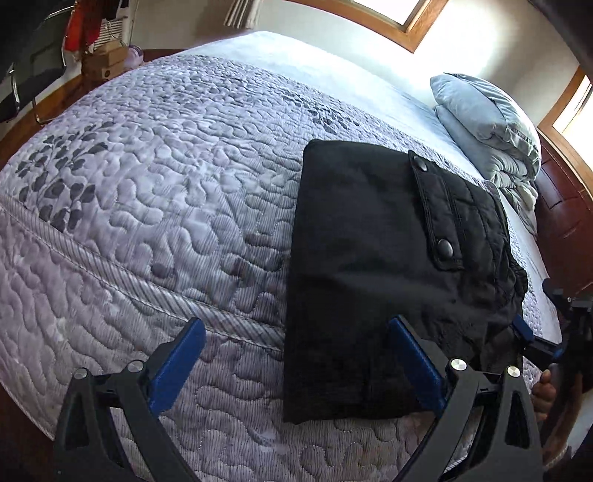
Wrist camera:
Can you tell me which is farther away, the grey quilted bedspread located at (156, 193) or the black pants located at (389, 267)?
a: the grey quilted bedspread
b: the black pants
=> a
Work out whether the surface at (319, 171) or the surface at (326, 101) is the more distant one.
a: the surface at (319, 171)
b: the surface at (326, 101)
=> b
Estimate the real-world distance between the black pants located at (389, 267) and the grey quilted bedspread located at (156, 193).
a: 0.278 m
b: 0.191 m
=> b
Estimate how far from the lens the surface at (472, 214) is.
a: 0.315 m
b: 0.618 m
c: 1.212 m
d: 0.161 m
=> d
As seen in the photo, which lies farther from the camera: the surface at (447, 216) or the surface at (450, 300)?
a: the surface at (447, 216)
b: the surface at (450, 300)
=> a
